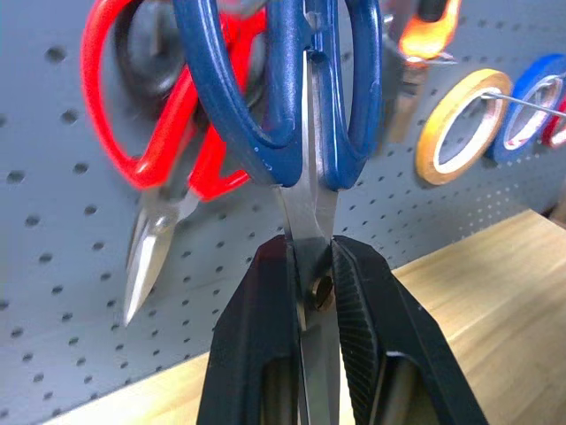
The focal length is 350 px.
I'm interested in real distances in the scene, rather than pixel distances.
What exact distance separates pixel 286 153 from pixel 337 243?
2.8cm

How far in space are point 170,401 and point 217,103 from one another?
0.949 feet

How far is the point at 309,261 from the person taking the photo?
93mm

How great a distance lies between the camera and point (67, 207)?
0.195 metres

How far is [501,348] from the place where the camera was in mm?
379

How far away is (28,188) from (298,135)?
165 millimetres

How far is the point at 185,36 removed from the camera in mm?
66

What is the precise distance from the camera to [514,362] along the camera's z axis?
1.216ft

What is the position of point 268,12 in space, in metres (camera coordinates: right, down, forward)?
(-0.004, -0.048, 0.083)

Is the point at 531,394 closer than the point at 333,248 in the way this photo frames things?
No

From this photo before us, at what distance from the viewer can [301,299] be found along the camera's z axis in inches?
3.64

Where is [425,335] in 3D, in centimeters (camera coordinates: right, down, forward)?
(2.7, 2.3, 6.5)

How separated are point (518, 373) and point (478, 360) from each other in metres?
0.044

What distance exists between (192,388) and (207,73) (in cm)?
29.1

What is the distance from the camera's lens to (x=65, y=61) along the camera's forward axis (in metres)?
0.153

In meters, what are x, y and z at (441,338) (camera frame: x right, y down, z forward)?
(0.030, 0.023, 0.065)

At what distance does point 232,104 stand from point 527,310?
0.480 meters

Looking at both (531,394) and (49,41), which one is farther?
(531,394)

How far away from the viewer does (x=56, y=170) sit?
18.0cm

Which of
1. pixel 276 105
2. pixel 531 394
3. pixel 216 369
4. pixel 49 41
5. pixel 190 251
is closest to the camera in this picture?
pixel 216 369

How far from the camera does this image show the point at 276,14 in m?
0.082

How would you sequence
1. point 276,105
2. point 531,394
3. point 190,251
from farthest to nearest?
point 531,394
point 190,251
point 276,105

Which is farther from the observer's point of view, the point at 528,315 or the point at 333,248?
the point at 528,315
